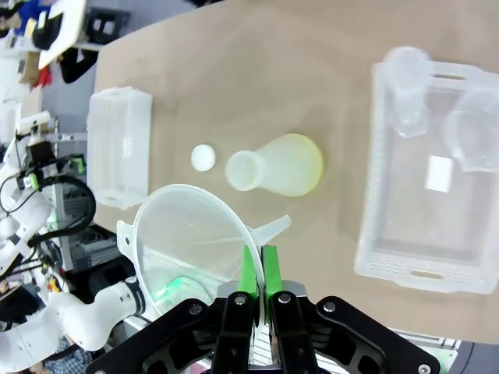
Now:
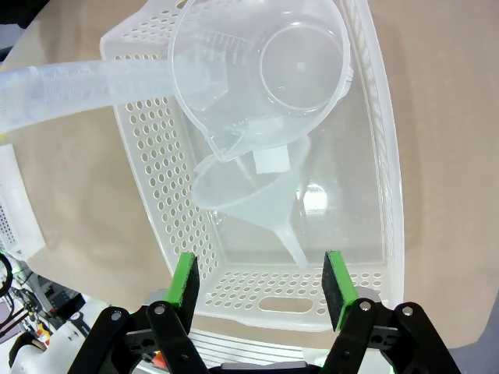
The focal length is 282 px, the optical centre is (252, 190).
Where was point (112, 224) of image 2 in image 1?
[269, 197]
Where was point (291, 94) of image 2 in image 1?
[457, 146]
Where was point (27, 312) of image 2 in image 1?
[41, 263]
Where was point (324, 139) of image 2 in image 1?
[468, 178]
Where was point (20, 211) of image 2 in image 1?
[134, 161]
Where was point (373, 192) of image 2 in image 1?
[484, 216]
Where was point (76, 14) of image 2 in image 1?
[298, 19]
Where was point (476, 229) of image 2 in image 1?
out of view
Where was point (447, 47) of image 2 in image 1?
out of view
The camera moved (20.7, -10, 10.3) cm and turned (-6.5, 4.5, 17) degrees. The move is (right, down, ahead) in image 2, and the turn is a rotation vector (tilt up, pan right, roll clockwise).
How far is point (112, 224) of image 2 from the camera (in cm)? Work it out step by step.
Same point in image 1: (269, 197)
Lens distortion: too large to triangulate
Depth ≈ 40.6 cm
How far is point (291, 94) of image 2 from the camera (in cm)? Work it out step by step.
Same point in image 1: (457, 146)
Lens distortion: too large to triangulate
Depth ≈ 24.1 cm
